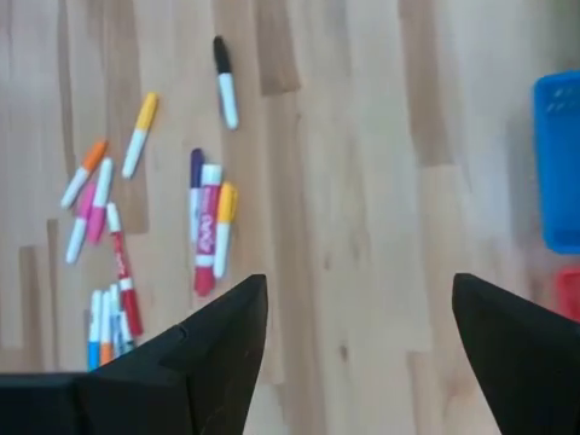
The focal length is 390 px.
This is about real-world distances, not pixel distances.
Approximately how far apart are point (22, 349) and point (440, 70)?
1.697 feet

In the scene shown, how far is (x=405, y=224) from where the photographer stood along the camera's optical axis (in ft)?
1.044

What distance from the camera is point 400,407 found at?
31.4cm

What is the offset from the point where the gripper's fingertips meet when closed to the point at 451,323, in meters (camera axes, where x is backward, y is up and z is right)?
(-0.195, -0.065, 0.109)

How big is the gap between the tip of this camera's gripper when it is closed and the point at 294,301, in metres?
0.248

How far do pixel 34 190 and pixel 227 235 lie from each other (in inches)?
9.79

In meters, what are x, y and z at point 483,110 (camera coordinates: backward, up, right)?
(-0.300, 0.085, 0.154)

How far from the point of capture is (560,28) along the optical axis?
28.2 centimetres

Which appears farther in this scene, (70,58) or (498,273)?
(70,58)

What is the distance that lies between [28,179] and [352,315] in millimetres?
391

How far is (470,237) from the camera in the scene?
0.300m

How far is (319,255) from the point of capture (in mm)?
343

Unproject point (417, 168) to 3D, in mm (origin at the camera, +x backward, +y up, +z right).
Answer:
(-316, 40, 105)

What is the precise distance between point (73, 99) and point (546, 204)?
0.464 m

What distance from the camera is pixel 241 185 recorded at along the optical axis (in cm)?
37.1

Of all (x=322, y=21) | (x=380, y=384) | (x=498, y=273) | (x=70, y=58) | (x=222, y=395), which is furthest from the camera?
(x=70, y=58)

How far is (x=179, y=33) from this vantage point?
0.401 m

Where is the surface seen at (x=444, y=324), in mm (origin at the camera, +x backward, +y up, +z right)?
(-305, -86, 124)

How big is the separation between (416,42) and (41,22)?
1.366ft

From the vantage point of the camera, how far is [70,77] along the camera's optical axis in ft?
1.466

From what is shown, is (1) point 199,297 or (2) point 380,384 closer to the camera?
(2) point 380,384

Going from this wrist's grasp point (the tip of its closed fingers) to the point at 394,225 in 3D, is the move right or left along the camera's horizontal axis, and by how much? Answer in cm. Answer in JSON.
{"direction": "right", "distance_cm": 6.8}

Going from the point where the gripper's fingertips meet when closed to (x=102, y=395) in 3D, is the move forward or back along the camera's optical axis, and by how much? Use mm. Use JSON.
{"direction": "back", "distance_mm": 66}

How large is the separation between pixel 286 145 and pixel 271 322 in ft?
0.524

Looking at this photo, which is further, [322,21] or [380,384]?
[322,21]

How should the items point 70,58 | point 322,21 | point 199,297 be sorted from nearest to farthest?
point 322,21, point 199,297, point 70,58

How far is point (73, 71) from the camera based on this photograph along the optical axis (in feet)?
1.463
